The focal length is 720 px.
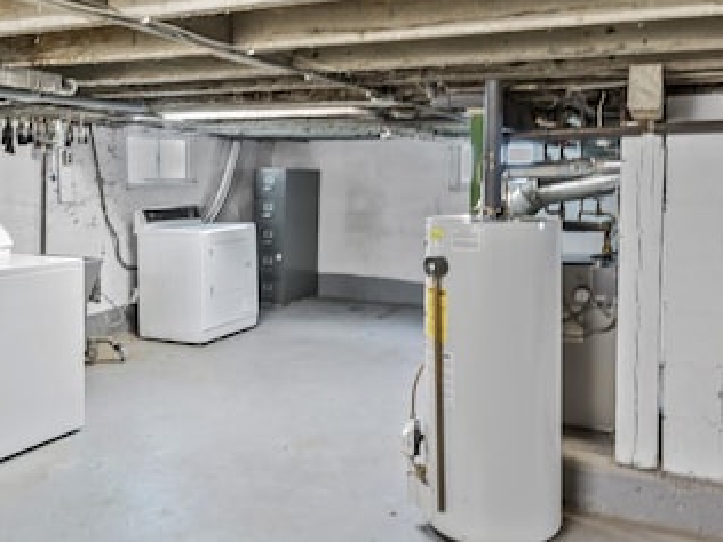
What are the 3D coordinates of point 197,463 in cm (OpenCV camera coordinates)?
(-79, 91, 360)

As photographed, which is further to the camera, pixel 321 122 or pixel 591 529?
pixel 321 122

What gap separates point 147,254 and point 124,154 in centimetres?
91

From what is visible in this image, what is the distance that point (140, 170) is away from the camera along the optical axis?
242 inches

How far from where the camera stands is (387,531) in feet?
9.72

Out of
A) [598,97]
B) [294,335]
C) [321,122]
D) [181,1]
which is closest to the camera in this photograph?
[181,1]

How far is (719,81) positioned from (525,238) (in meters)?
1.00

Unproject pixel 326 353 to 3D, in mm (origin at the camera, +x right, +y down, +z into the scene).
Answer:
(-273, 608, 5606)

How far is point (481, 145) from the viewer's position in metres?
3.00

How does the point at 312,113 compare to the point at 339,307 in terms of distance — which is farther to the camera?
the point at 339,307

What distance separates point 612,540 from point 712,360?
81 centimetres

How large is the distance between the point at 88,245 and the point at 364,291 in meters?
2.97

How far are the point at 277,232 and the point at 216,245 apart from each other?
1.44 metres

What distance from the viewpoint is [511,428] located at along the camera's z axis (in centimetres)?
273

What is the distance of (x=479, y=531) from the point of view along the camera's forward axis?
2781 mm

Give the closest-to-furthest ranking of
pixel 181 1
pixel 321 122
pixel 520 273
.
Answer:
pixel 181 1, pixel 520 273, pixel 321 122

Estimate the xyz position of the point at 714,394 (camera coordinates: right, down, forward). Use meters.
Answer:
(1.40, 0.48, 2.93)

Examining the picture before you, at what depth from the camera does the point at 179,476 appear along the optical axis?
344 centimetres

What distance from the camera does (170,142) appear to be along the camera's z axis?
640 centimetres

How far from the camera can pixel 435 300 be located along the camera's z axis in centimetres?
276

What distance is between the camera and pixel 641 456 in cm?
305

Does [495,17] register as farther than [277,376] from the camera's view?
No

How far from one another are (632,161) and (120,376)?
362 cm
